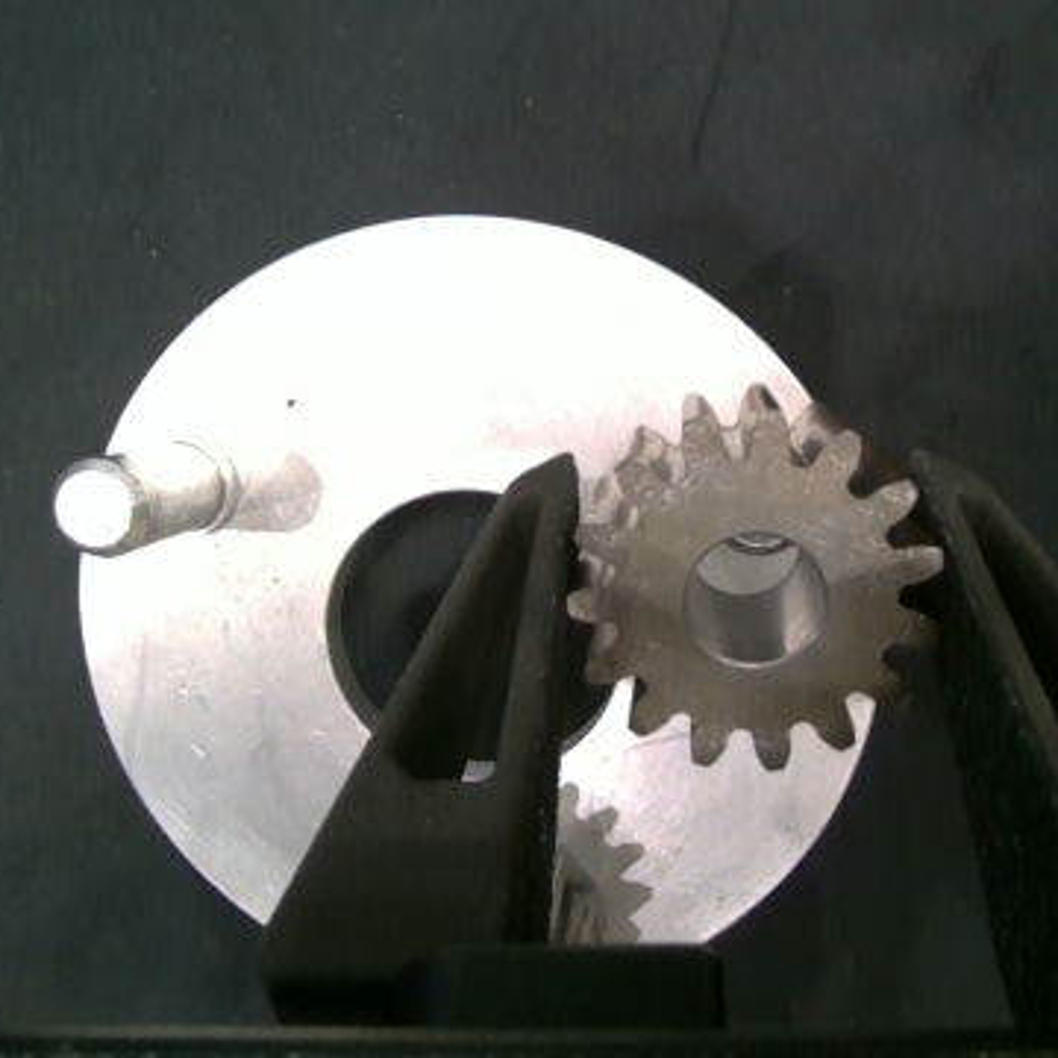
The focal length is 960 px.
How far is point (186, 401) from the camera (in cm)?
15.8
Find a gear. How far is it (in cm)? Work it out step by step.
Location: (750, 659)
Opposite edges: (592, 506), (884, 652)
Span in the image = √((884 − 592)² + (652 − 506)²) = 326 px
Real span ≈ 3.5 cm
Depth = focal length × real span / span in the image = 960 × 3.5 / 326 = 10.3 cm
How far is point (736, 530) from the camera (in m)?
0.099
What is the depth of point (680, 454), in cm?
10.1
